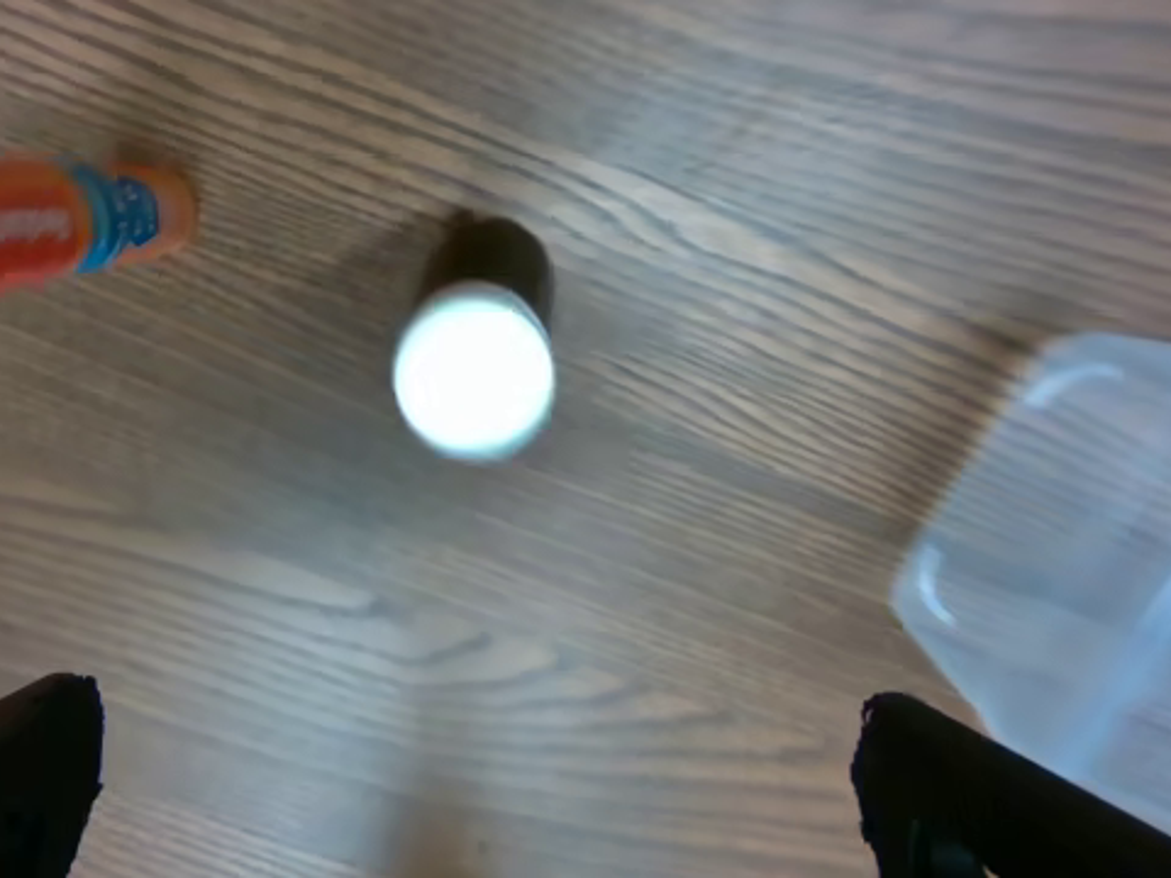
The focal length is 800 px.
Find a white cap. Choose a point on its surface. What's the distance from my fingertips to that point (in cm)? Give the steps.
Where the fingertips would meet: pixel (470, 722), depth ≈ 9.5 cm
White cap: pixel (476, 362), depth ≈ 14.1 cm
Forward = object depth - fingertip depth = 14.1 - 9.5 = 4.6 cm
Right of the fingertips ≈ 0.1 cm
Down from the fingertips ≈ -4.8 cm
Total distance = √(forward² + right² + down²) = √(4.6² + 0.1² + (-4.8)²) = 6.6 cm
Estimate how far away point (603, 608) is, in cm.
28.0
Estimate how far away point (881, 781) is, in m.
0.090
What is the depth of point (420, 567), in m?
0.276
